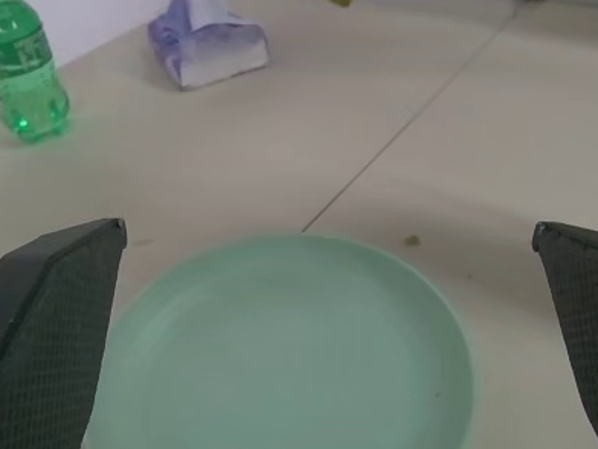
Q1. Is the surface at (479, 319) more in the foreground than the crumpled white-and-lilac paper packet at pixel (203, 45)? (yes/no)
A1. yes

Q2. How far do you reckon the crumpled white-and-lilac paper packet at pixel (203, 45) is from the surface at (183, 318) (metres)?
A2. 0.318 metres

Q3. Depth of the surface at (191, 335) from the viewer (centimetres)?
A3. 34.2 centimetres

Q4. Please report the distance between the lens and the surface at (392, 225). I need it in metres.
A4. 0.408 metres

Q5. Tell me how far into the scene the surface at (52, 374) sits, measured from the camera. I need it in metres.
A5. 0.072 metres

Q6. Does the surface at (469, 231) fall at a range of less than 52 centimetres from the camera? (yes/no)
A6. yes

